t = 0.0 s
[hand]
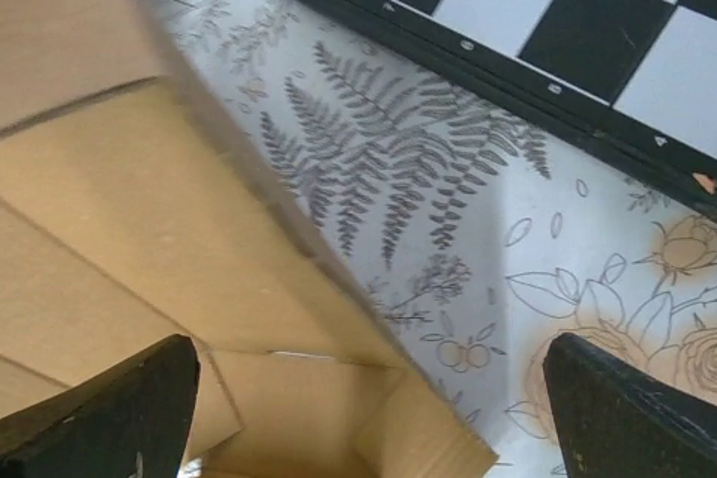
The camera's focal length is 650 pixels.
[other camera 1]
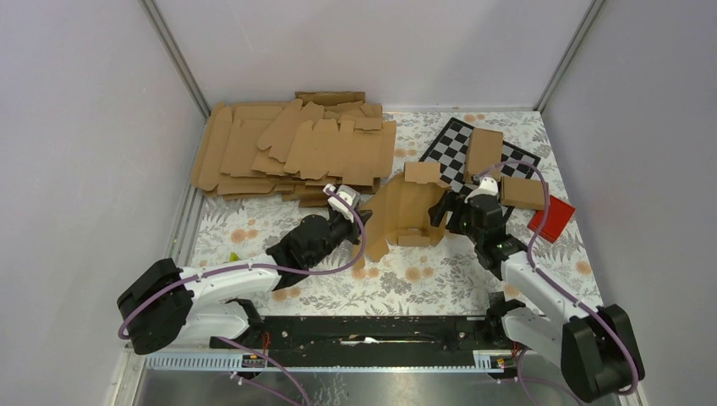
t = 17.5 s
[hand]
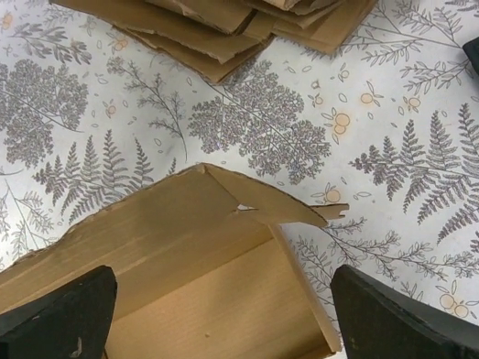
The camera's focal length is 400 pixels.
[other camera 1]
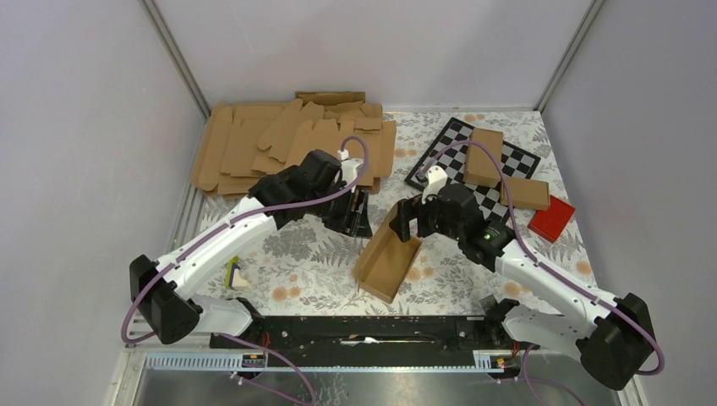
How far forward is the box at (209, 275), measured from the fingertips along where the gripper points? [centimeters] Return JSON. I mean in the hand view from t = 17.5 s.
{"result_cm": 8.8}
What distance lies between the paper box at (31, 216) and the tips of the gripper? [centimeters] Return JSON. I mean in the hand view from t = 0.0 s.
{"result_cm": 11.0}
